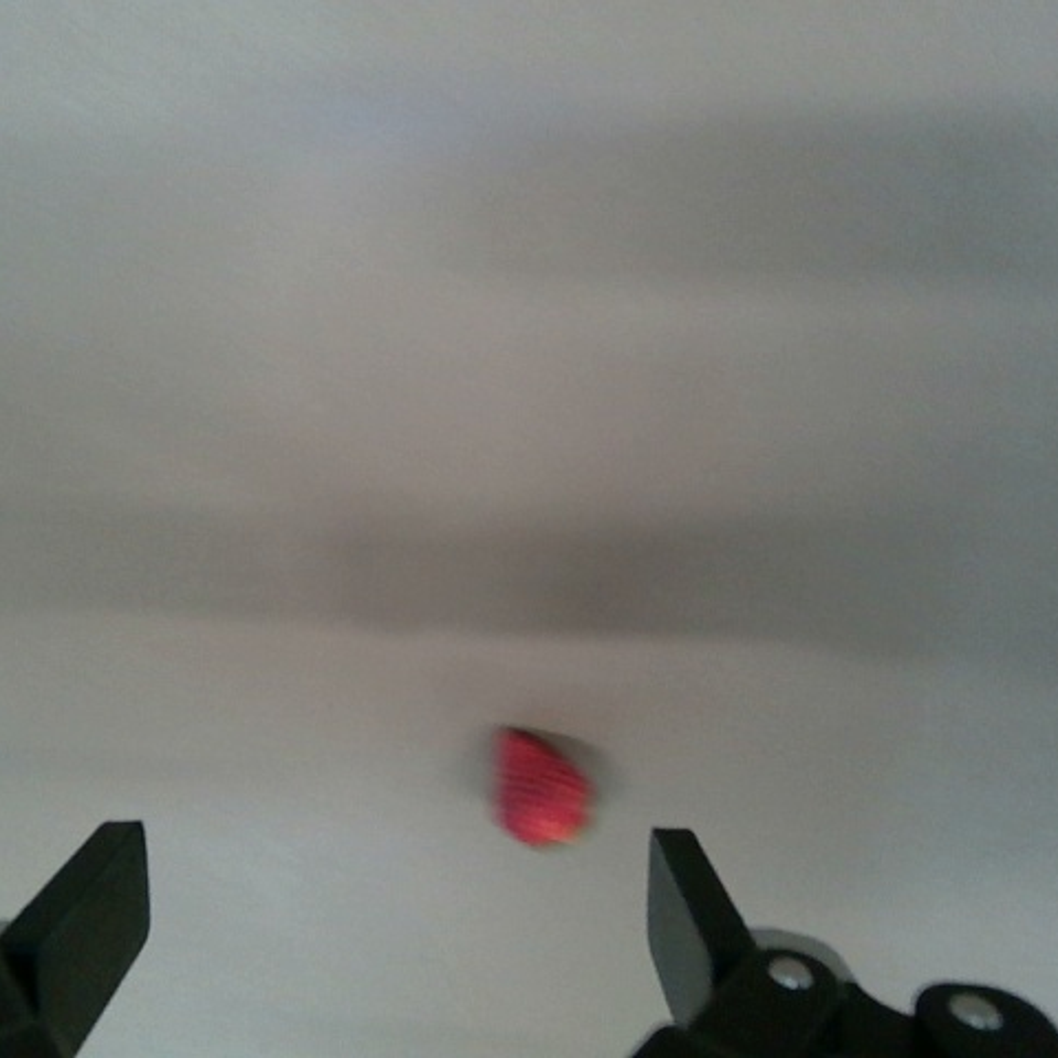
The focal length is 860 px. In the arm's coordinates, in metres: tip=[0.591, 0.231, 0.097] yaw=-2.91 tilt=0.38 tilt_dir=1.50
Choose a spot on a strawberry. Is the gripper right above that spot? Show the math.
Strawberry: at (541, 792)
Going straight down, the gripper lands at: (462, 569)
Gap right in the picture ~ 0.026 m
Gap up in the picture ~ -0.065 m
Picture right, in the arm's axes = (cos(yaw), sin(yaw)) = (cos(-2.91), sin(-2.91)) = (-0.973, -0.230)
Picture up, in the arm's axes = (-sin(yaw), cos(yaw)) = (0.230, -0.973)
Move = gap right * picture right + gap up * picture up = 0.026 * (-0.973, -0.230) + (-0.065) * (0.230, -0.973) = (-0.040, 0.057) m
Goal = tip + move = (0.591, 0.231) + (-0.040, 0.057) = (0.551, 0.288) m
Length of the move = sqrt((-0.040)**2 + 0.057**2) = 0.070 m
Lined up (within 0.02 m)? 0.070 >= 0.02, so no
